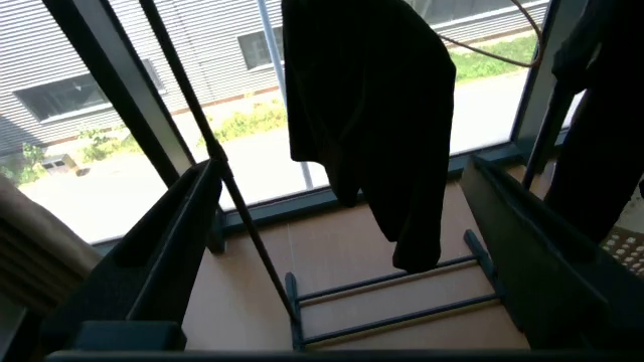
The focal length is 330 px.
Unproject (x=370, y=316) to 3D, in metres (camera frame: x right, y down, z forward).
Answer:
(0.200, 0.512, 1.250)

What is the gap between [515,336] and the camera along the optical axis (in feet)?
3.64

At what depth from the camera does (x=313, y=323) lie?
127.4cm

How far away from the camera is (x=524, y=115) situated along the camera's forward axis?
5.187 ft

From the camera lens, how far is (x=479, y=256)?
128.7cm

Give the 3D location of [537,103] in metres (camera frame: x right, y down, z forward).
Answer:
(1.021, -0.370, 1.512)

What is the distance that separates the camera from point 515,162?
1582mm

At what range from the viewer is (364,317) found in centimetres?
125.1

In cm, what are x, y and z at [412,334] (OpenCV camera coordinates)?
(33.9, 55.1, 118.2)

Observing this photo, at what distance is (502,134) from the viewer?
5.567ft

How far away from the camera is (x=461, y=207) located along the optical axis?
1448 mm

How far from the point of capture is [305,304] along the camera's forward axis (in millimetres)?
1326
